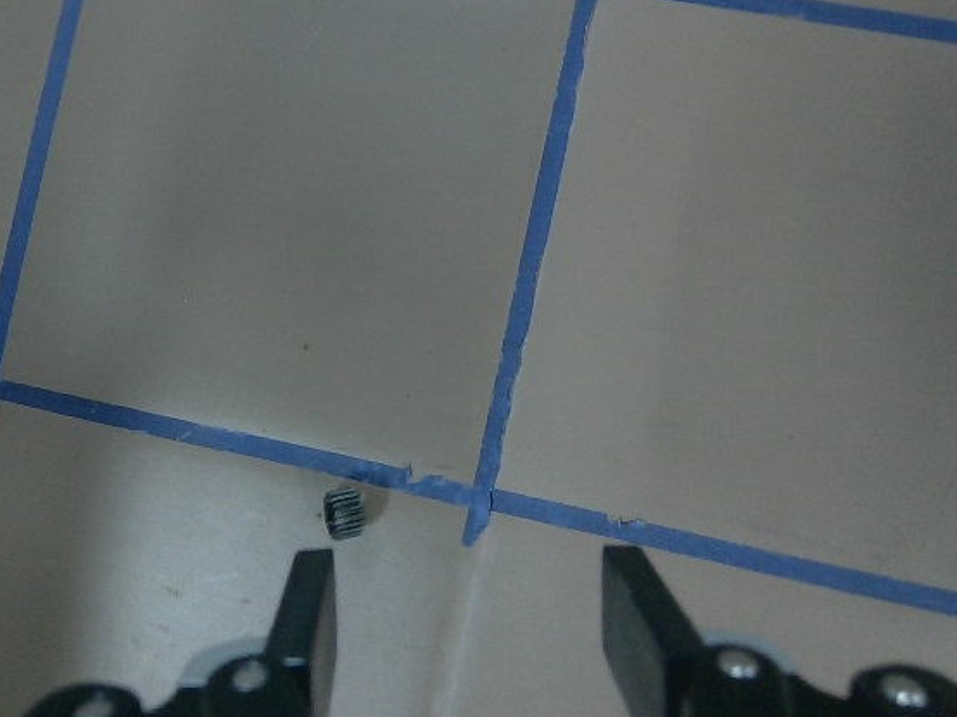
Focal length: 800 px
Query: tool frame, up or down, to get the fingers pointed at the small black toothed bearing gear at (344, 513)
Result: Down.
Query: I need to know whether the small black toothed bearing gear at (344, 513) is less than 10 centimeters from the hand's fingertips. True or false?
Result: False.
